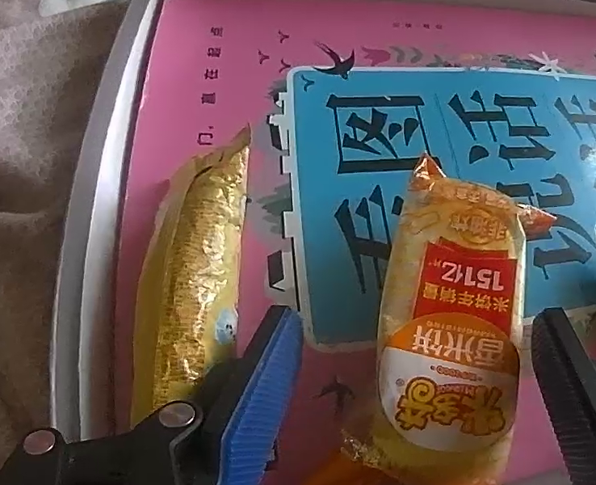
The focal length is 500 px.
What's the camera's distance to the orange rice-cracker packet near (451, 331) (cm)? Round it. Tell me briefly.
Answer:
Maybe 12 cm.
Can you measure point (459, 367) to the orange rice-cracker packet near (451, 331) (cm)? Round it. Tell me briefly.
Answer:
Looks like 1 cm.
Report the depth value at point (356, 109). [cm] Round it. Tell me briefly.
Answer:
19 cm, roughly.
Looking at this photo, what's the depth of point (421, 440) (cm)? Round it. Tell me briefly.
Answer:
11 cm or so.
